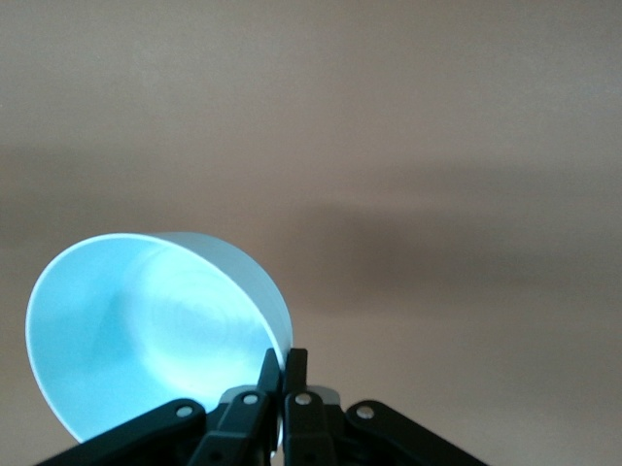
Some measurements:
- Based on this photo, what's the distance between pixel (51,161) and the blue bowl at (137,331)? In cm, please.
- My estimate is 30.8 cm.
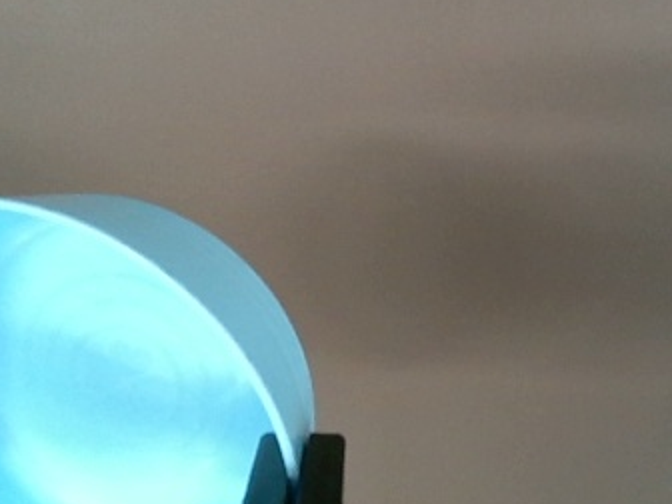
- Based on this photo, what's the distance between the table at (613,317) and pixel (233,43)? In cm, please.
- My estimate is 24.5 cm.
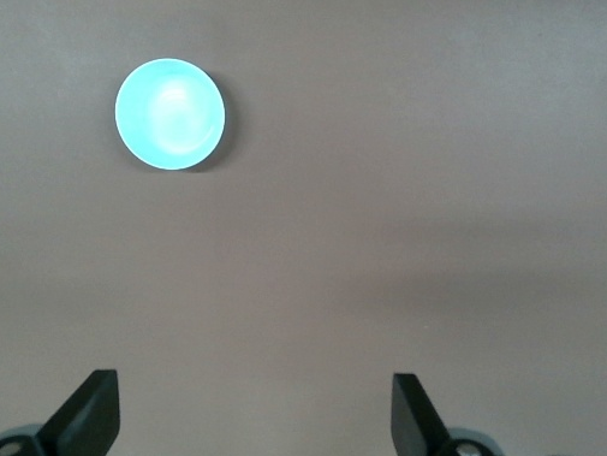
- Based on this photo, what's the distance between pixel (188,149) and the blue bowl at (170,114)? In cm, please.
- My estimate is 4.6 cm.
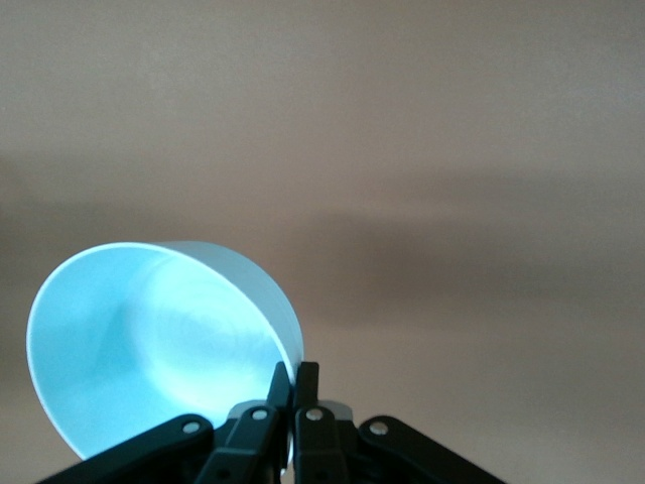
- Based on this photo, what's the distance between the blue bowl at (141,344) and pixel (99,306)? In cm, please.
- My estimate is 3.0 cm.
